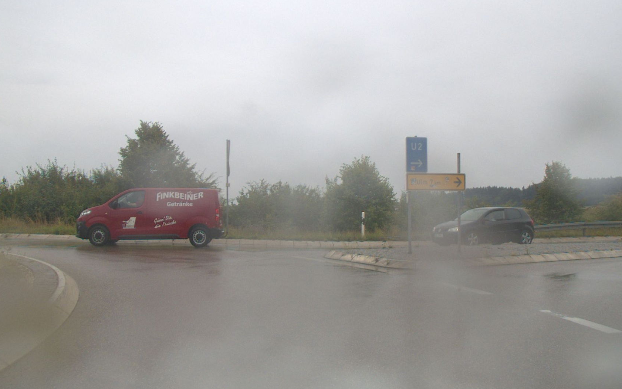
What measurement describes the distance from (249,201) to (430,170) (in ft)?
53.7

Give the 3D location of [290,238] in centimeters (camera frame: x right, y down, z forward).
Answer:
(-81, 164, 2310)

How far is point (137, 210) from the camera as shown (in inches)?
771

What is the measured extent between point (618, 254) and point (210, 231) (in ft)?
41.2

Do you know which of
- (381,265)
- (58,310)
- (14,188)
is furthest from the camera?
(14,188)

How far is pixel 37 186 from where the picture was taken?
33.1 meters

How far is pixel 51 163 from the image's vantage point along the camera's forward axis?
34474 mm

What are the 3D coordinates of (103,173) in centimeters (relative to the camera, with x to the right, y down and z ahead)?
(-1236, -120, 3533)

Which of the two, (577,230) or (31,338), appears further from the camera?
(577,230)

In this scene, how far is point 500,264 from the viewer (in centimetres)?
1468

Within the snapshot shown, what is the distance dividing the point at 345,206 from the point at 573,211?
15.6 m

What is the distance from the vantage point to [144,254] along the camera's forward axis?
19.6 metres

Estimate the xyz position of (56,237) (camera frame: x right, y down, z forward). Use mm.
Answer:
(-10192, 1652, 23718)

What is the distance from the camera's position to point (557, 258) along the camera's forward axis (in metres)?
16.1

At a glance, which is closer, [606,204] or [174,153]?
[174,153]

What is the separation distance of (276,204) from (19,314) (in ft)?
98.7

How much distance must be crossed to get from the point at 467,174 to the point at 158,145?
58.4 feet

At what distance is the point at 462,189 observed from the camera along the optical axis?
53.5 ft

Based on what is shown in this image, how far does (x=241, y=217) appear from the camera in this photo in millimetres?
30985

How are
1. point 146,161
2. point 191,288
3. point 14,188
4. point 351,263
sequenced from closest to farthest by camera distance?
point 191,288, point 351,263, point 146,161, point 14,188

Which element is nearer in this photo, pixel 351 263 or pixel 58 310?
pixel 58 310

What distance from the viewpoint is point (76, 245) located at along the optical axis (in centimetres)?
2479

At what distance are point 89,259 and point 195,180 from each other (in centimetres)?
1644
